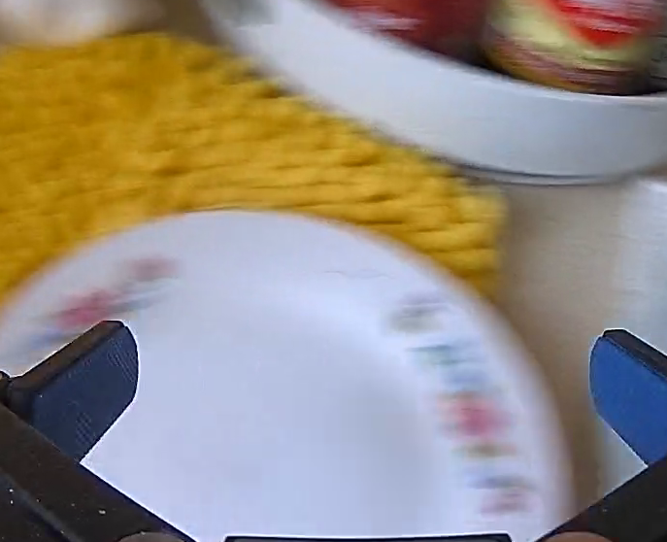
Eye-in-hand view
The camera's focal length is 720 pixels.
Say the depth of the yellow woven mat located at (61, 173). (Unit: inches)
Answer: Estimated at 9.7 in.
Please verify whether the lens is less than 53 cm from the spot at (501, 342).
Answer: Yes
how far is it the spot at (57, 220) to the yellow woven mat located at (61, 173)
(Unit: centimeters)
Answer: Looks like 2.0 cm.
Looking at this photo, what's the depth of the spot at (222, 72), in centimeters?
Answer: 27.7 cm from the camera.
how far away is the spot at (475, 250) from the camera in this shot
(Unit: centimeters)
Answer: Roughly 25.2 cm.
